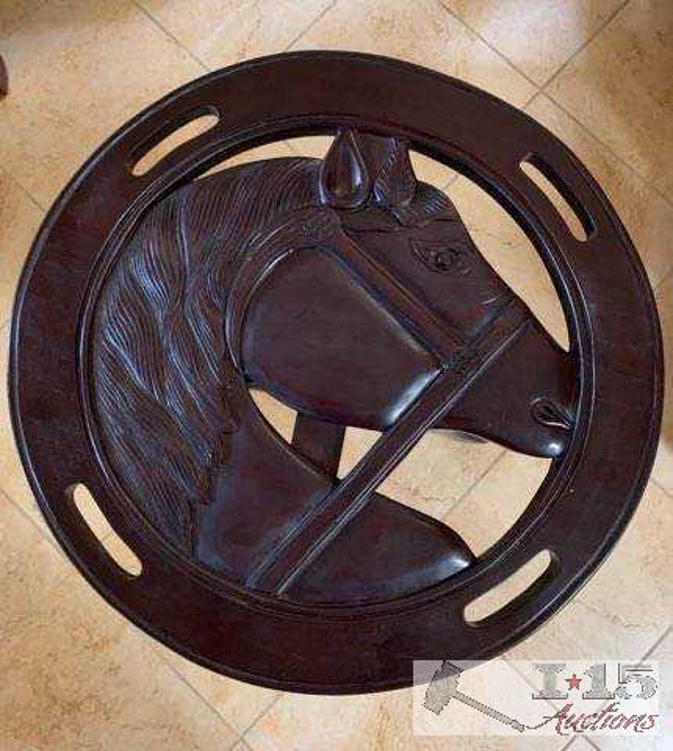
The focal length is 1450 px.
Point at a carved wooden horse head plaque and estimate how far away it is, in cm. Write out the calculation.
Pixel: (331, 354)
Endpoints: (16, 330), (659, 415)
Size in pixels = sqrt((659 - 16)**2 + (415 - 330)**2) = 649 px
Real size ~ 55.8 cm
Depth = focal length * real size / size in pixels = 1450 * 55.8 / 649 = 124.7 cm
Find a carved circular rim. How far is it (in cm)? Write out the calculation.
Pixel: (568, 263)
Endpoints: (19, 305), (653, 437)
Size in pixels = sqrt((653 - 19)**2 + (437 - 305)**2) = 648 px
Real size ~ 56.2 cm
Depth = focal length * real size / size in pixels = 1450 * 56.2 / 648 = 125.8 cm
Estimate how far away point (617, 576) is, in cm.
161.1
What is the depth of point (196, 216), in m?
1.261
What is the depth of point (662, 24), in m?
1.719
